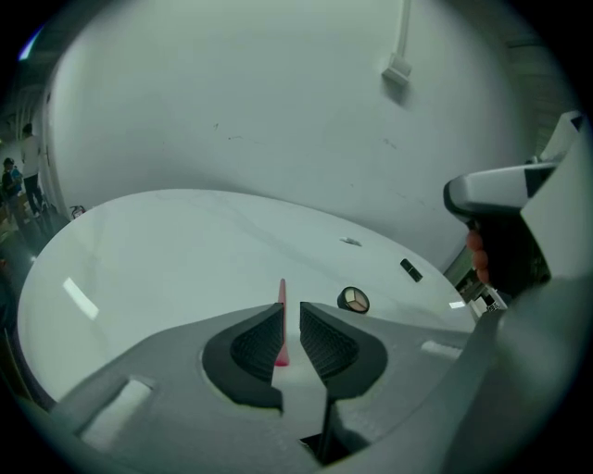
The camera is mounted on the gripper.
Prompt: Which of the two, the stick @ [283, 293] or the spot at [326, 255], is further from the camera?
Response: the spot at [326, 255]

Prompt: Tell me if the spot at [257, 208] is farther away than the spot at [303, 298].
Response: yes

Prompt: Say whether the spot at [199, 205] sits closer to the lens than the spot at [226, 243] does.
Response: no

